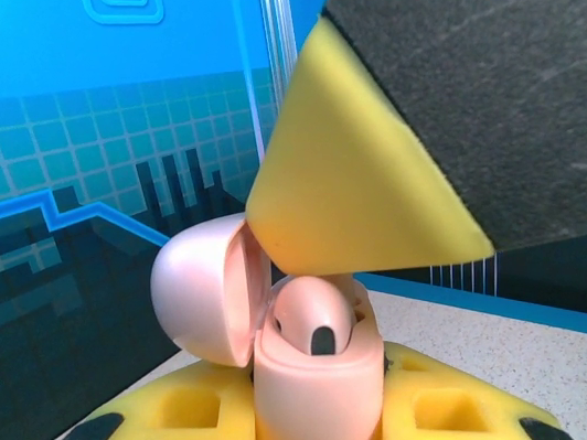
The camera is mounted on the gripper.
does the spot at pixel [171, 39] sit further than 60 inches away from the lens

no

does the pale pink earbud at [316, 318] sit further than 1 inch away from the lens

yes

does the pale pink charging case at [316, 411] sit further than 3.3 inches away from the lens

no

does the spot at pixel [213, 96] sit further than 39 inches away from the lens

no

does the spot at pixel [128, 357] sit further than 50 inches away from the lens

no

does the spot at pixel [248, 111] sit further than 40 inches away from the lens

no

